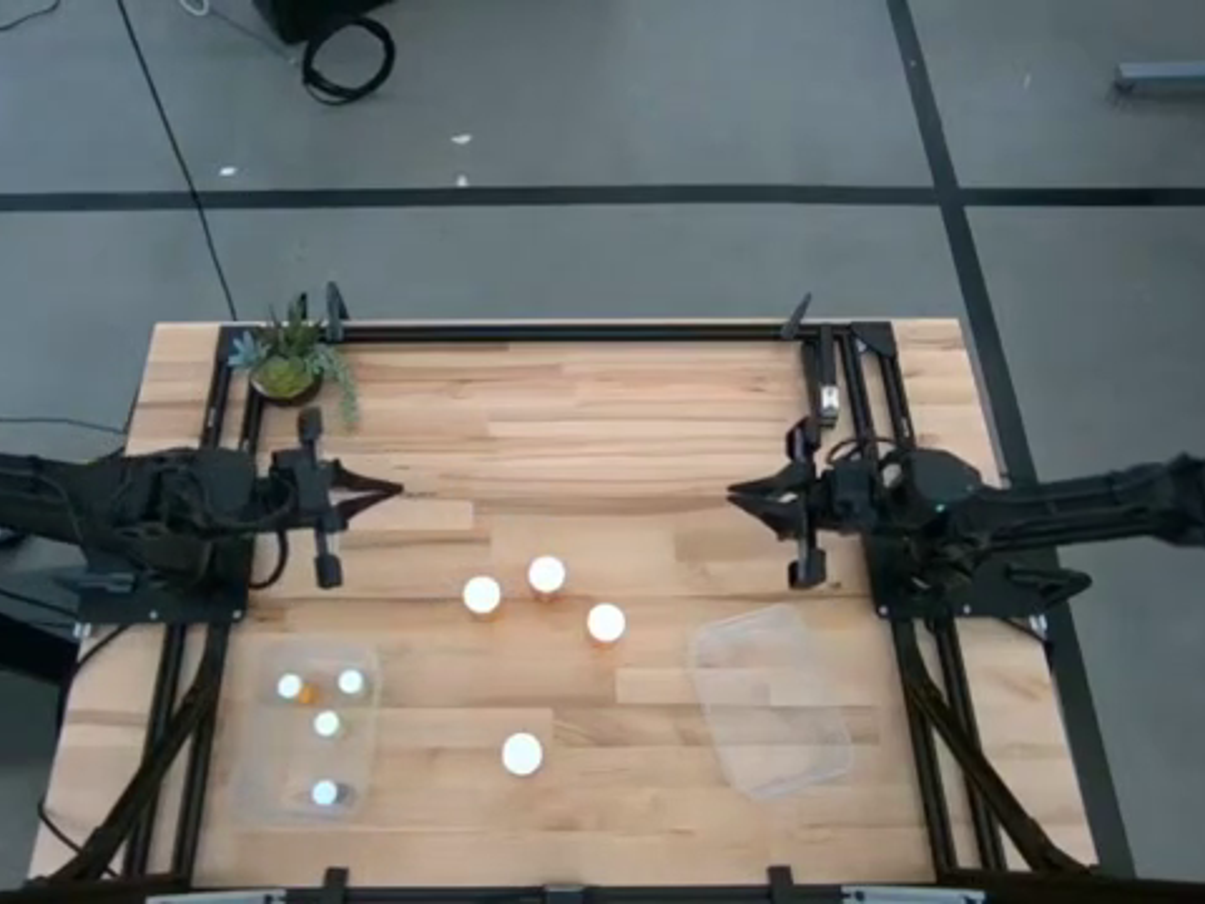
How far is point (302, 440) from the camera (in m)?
0.794
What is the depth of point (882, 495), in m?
0.843
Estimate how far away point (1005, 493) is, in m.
0.842
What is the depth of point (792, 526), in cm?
83.0
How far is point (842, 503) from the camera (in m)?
0.784
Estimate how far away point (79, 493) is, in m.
0.736
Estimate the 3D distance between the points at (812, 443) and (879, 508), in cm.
9.7
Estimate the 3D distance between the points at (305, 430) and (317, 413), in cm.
2.1
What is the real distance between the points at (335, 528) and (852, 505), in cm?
50.8
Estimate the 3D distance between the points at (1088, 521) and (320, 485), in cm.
76.8
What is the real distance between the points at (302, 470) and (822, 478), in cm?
52.6
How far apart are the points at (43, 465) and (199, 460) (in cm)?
17.6
